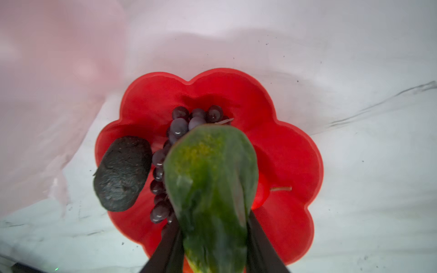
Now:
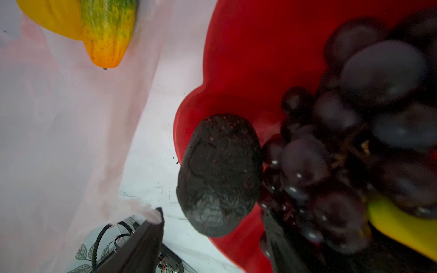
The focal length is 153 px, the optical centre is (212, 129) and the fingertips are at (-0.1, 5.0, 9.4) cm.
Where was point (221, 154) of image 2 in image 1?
[124, 156]
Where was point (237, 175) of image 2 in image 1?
[132, 167]
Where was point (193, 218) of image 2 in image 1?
[104, 196]
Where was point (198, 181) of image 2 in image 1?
[109, 171]
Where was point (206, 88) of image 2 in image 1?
[121, 121]
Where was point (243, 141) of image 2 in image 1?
[138, 150]
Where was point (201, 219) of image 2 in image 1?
[109, 195]
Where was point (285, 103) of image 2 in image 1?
[167, 133]
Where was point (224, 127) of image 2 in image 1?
[128, 143]
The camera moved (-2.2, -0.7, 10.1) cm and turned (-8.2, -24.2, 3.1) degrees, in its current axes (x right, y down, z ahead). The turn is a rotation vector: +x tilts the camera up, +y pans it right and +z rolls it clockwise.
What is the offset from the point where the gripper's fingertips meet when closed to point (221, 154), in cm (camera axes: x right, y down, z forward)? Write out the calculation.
Match in image 1: (124, 156)
Lens distortion: small
Corrected for the turn = (124, 156) rotated by (8.2, 24.2, -3.1) degrees = (198, 134)
Disparity in x = 198 - 221 = -23 px
Pixels from centre = 198 - 212 = -14 px
Depth = (focal length * move right - pixels from centre * move ahead) / disparity = (153 * (-2.2) - (-14) * 10.1) / (-23) = (-336.6 - (-141.4)) / (-23) = -195.2 / (-23) = 8.5 cm
Right of the camera = (x - centre x) * depth / focal length = (221 - 212) * 8.5 / 153 = 0.5 cm
Down from the camera = (y - centre y) * depth / focal length = (154 - 129) * 8.5 / 153 = 1.4 cm
Offset = (right, down, depth) - fingertips = (0.5, 1.4, 8.5) - (-0.1, 5.0, 9.4) = (0.6, -3.6, -0.9) cm
If I closed now, would that point be between the fingertips? no
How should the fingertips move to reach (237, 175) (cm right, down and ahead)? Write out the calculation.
Match in image 1: (132, 167)
Lens distortion: small
Corrected for the turn = (132, 167) rotated by (8.2, 24.2, -3.1) degrees = (205, 143)
Disparity in x = 205 - 237 = -32 px
Pixels from centre = 205 - 212 = -7 px
Depth = (focal length * move right - pixels from centre * move ahead) / disparity = (153 * (-2.2) - (-7) * 10.1) / (-32) = (-336.6 - (-70.7)) / (-32) = -265.9 / (-32) = 8.3 cm
Right of the camera = (x - centre x) * depth / focal length = (237 - 212) * 8.3 / 153 = 1.4 cm
Down from the camera = (y - centre y) * depth / focal length = (175 - 129) * 8.3 / 153 = 2.5 cm
Offset = (right, down, depth) - fingertips = (1.4, 2.5, 8.3) - (-0.1, 5.0, 9.4) = (1.5, -2.5, -1.1) cm
If I closed now, would that point be between the fingertips? no
